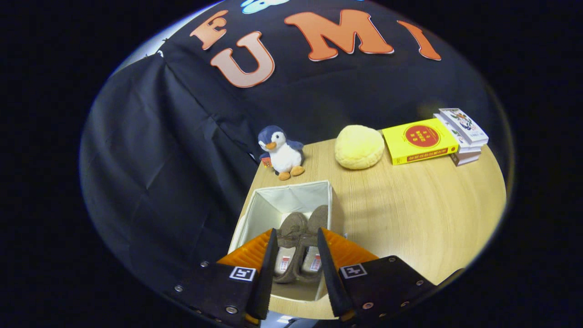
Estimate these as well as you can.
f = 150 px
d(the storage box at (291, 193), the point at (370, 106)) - 51cm
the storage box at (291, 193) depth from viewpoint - 33cm
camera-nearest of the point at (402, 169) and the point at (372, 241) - the point at (372, 241)
